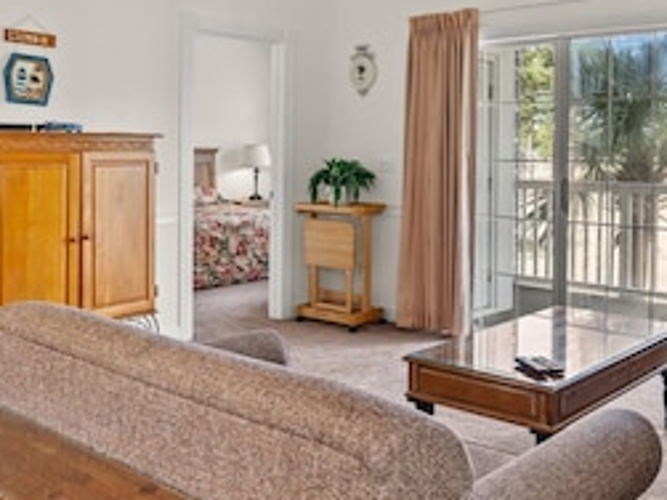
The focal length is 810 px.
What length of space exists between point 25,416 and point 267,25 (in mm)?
4246

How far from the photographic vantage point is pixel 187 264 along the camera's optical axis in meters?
5.50

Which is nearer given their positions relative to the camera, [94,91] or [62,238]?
[62,238]

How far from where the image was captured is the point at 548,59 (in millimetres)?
5107

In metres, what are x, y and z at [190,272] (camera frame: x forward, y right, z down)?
(5.51, -0.89, 0.12)

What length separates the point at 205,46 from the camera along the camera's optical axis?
360 inches

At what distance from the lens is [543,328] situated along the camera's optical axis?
3661 millimetres

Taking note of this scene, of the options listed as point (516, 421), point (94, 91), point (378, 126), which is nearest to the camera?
point (516, 421)

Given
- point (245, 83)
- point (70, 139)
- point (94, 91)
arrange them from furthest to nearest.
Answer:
point (245, 83), point (94, 91), point (70, 139)

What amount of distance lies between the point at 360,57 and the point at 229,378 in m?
4.86

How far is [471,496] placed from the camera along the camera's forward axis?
60.3 inches

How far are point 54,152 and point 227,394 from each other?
2.93 metres

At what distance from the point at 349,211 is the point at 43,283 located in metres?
2.26

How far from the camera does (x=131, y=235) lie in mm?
4472

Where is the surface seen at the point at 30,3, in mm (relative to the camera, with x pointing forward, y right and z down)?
(4671, -1653, -1383)

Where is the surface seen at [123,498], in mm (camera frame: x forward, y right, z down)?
(1619, -367, 440)

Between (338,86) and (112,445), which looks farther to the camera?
(338,86)

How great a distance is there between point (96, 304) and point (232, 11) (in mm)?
2324

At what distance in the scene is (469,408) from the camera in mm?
3106

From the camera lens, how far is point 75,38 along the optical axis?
4.87 m

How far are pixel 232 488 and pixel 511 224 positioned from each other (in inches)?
168

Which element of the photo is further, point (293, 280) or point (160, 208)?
point (293, 280)

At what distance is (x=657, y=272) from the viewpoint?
4.75 meters
